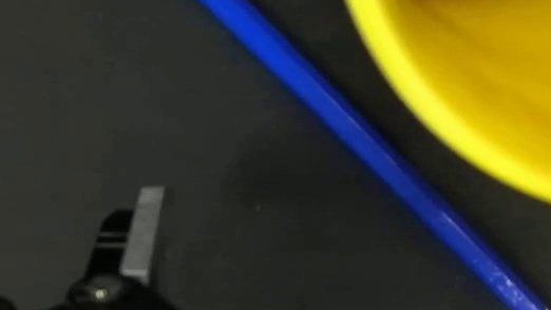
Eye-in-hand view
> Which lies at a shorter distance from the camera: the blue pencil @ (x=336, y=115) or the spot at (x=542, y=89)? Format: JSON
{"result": "spot at (x=542, y=89)"}
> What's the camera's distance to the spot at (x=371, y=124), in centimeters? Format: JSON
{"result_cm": 18.1}
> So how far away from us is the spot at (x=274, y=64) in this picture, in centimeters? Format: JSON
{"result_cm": 16.8}
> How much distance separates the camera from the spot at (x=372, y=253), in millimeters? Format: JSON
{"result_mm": 200}
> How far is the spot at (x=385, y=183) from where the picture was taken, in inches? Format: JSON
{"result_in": 7.4}
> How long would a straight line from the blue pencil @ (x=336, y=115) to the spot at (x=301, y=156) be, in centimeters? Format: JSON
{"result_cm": 1.6}
